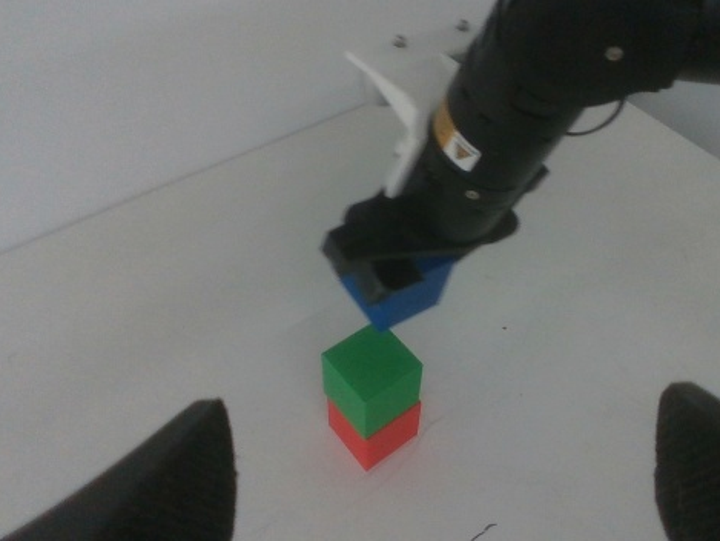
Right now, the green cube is 353 millimetres from the gripper tips.
